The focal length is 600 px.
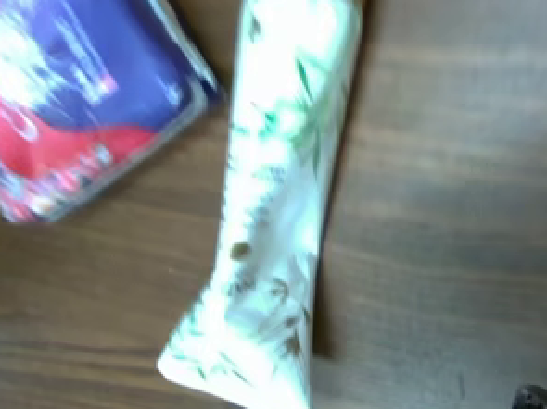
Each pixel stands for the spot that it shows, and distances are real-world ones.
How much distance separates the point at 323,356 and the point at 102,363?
138 millimetres

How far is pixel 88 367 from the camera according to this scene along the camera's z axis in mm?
355

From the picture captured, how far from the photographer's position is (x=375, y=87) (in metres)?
0.268

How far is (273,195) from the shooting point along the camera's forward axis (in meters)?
0.244

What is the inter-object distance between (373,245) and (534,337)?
7.5 cm

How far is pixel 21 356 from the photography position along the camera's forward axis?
0.377 meters

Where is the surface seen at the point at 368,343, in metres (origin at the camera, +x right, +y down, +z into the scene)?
(0.043, 0.065, 0.285)

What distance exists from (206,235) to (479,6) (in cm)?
16.4

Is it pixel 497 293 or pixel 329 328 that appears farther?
pixel 329 328

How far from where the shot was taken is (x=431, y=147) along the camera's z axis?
262 millimetres

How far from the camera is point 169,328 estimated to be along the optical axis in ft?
1.075

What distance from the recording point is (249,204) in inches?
9.55

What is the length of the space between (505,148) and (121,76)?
162mm

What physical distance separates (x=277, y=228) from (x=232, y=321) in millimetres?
43

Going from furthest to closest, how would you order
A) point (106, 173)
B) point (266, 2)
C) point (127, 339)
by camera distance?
point (127, 339) → point (106, 173) → point (266, 2)

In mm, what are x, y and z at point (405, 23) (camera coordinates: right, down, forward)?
(55, -77, 259)

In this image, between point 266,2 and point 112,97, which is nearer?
point 266,2

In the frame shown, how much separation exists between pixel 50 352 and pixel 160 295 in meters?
0.096

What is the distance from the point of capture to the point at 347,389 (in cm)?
29.2

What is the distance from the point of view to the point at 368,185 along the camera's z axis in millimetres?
275

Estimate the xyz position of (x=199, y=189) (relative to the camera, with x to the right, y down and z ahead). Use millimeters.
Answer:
(-39, -8, 309)

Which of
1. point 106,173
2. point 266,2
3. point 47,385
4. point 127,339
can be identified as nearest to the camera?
point 266,2

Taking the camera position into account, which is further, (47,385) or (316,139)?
(47,385)
